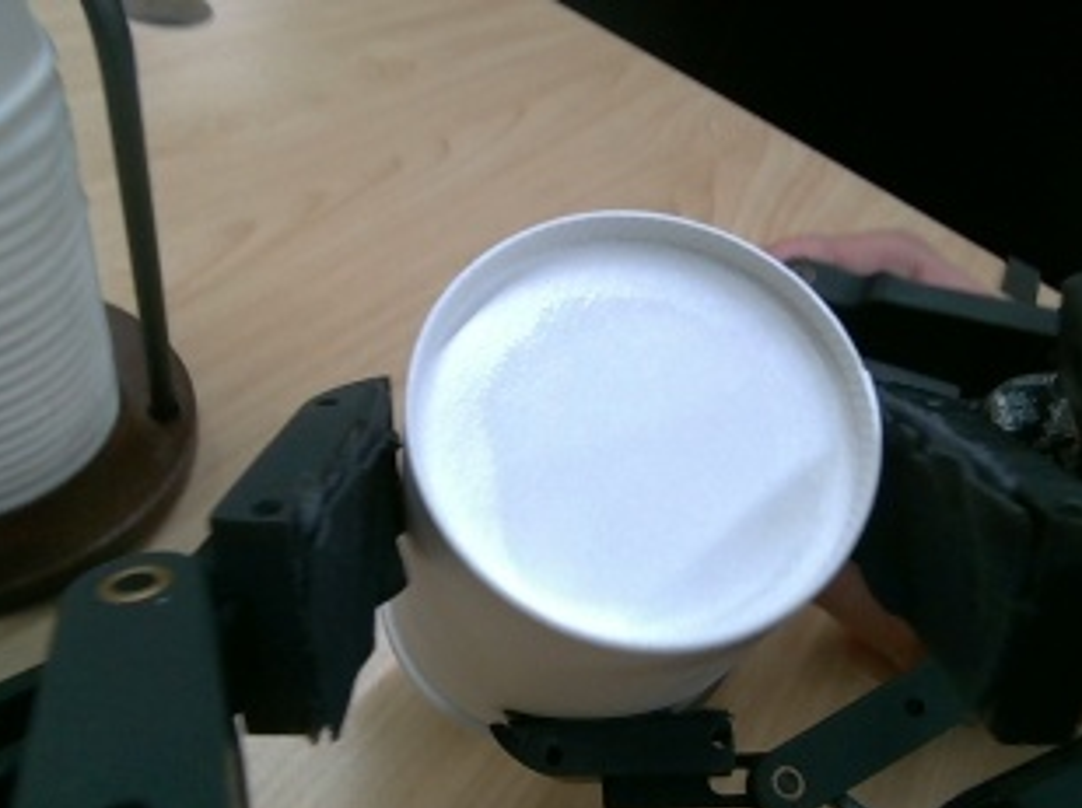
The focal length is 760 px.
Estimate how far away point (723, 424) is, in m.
0.09
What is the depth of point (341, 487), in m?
0.07
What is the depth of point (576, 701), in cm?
10.7
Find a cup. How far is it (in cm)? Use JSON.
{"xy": [646, 410], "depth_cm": 8.9}
